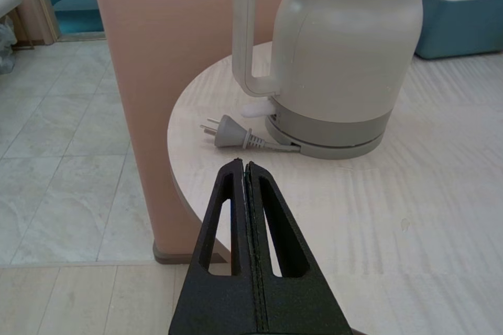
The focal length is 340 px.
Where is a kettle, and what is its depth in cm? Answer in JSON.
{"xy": [347, 36], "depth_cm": 30.7}
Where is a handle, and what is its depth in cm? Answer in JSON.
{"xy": [258, 86], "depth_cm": 36.6}
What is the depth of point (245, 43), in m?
0.331
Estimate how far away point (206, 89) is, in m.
0.503
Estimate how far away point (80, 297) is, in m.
1.120
